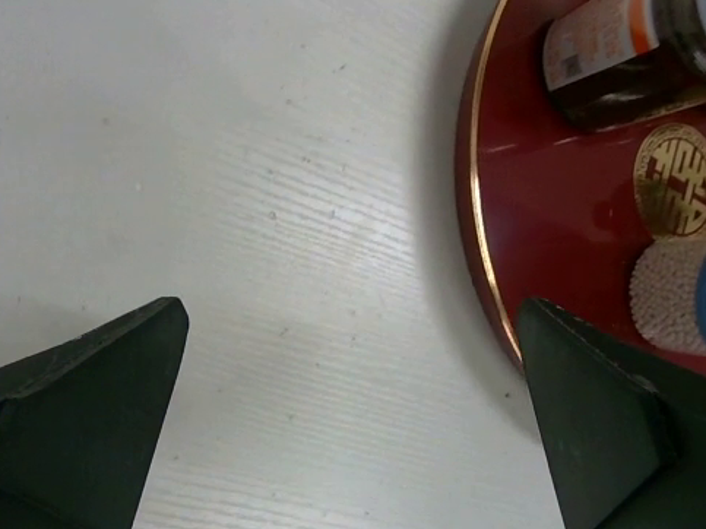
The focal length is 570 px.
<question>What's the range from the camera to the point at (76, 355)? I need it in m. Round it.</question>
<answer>0.10 m</answer>
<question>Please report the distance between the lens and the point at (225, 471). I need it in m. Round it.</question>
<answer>0.21 m</answer>
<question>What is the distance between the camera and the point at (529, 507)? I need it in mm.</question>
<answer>267 mm</answer>
